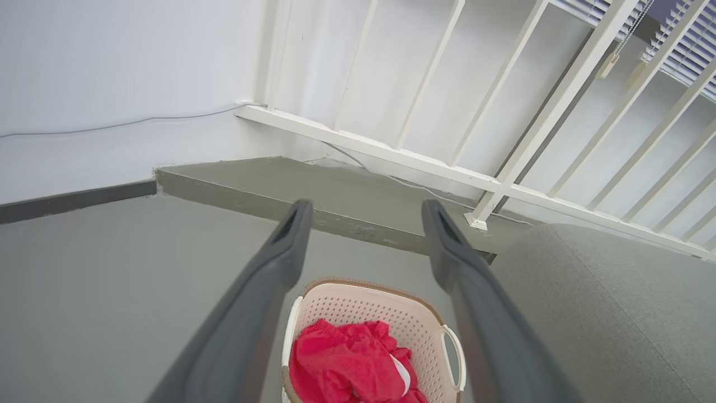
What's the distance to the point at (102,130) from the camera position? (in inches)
21.5in.
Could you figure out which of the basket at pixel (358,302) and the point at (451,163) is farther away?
The point at (451,163).
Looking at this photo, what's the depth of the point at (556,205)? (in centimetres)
91.6cm.
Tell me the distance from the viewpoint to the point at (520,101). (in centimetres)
95.6cm.
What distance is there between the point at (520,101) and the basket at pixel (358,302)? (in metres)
0.901m.
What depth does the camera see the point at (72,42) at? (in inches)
17.2in.
